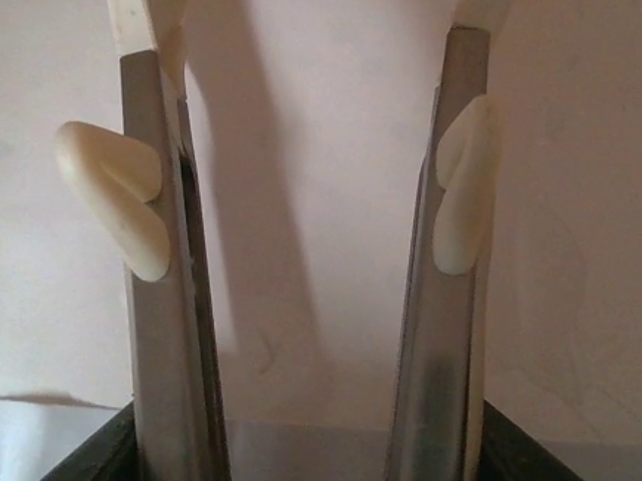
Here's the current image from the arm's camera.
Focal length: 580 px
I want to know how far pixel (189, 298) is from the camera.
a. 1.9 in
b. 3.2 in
b.
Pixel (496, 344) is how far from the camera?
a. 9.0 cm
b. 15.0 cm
b.
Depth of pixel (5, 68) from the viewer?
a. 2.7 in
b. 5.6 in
b.
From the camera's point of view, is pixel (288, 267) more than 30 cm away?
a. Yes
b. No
b.
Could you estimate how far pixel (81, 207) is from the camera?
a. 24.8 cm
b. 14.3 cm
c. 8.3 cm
b.
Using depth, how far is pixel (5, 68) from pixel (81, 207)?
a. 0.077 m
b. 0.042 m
b.
